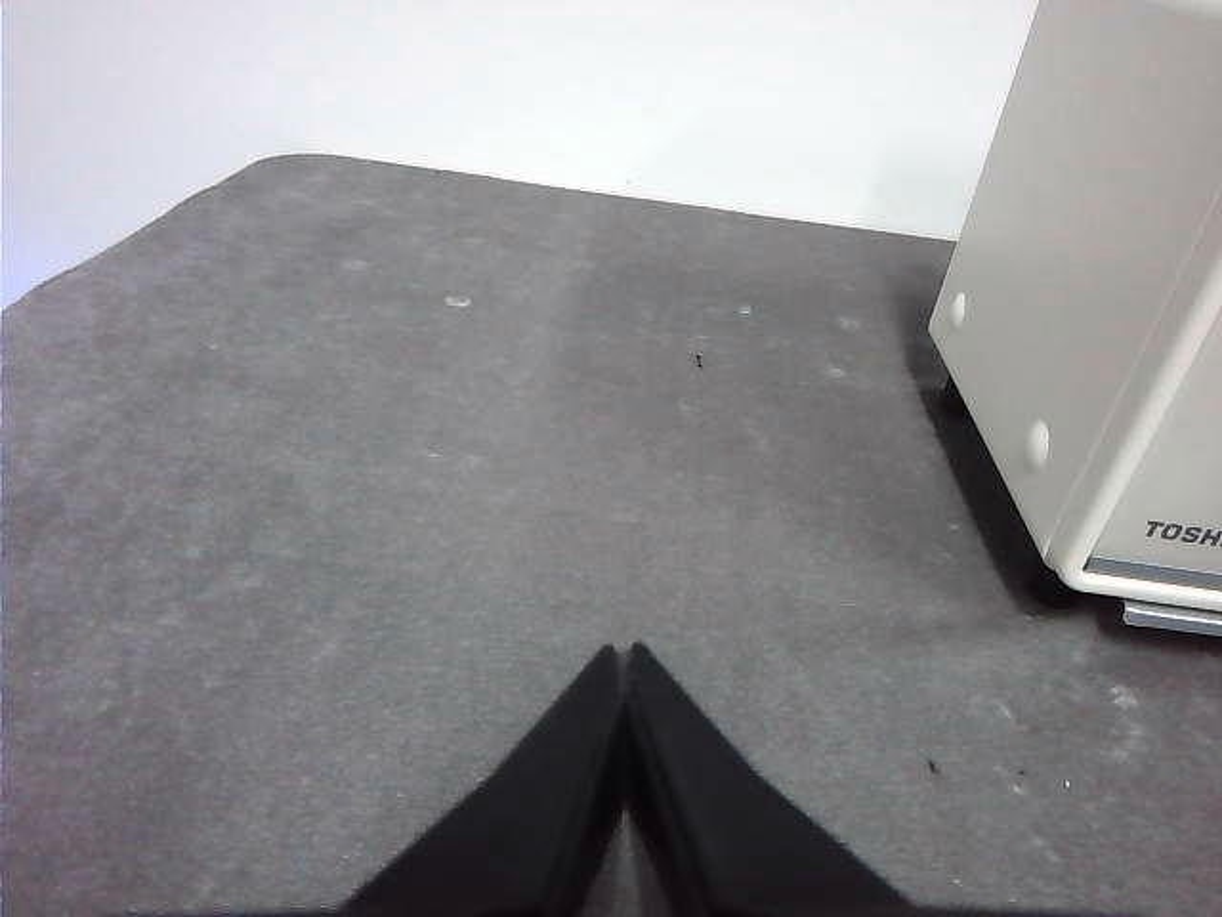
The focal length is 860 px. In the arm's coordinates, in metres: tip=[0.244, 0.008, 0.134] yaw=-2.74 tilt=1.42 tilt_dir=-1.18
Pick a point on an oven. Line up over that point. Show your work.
Oven: at (1117, 287)
Going straight down, the gripper lands: below the picture
Offset right in the picture: about 0.159 m
Offset up in the picture: about 0.181 m
Picture right, in the arm's axes = (cos(yaw), sin(yaw)) = (cos(-2.74), sin(-2.74)) = (-0.920, -0.391)
Picture up, in the arm's axes = (-sin(yaw), cos(yaw)) = (0.391, -0.920)
Move = offset right * picture right + offset up * picture up = 0.159 * (-0.920, -0.391) + 0.181 * (0.391, -0.920) = (-0.076, -0.229) m
Goal = tip + move = (0.244, 0.008) + (-0.076, -0.229) = (0.168, -0.221) m
Distance to move = sqrt((-0.076)^2 + (-0.229)^2) = 0.241 m
Already lined up (within 0.02 m)? 0.241 >= 0.02, so no
